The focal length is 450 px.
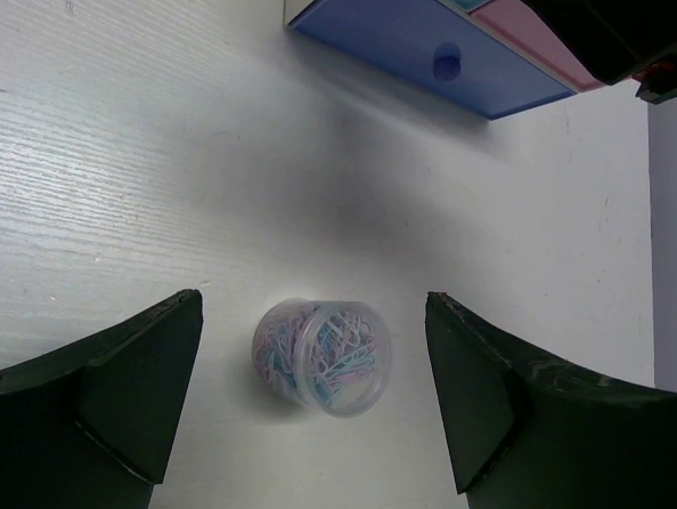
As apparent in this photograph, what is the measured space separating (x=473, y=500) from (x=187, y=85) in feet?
0.75

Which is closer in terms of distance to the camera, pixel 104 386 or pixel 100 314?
pixel 104 386

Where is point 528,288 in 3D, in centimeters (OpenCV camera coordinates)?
(18.8, 3.3, 44.6)

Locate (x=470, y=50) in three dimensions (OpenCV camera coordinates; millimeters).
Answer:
(89, -138, 303)

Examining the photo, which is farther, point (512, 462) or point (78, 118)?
point (78, 118)

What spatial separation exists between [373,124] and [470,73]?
85 millimetres

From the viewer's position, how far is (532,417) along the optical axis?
72 mm

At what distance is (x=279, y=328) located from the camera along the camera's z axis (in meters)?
0.24

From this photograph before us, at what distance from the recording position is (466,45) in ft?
0.97

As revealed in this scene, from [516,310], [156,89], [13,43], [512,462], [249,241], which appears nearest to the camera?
[512,462]

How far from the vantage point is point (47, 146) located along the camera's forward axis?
0.19 m

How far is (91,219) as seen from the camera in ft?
0.67

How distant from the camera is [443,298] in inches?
5.27

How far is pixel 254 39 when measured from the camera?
0.871 ft

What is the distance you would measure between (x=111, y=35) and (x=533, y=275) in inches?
16.21

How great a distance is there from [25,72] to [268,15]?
14.2 centimetres

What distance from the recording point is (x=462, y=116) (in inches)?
15.54

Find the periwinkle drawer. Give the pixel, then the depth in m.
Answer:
[422,39], 0.291 m
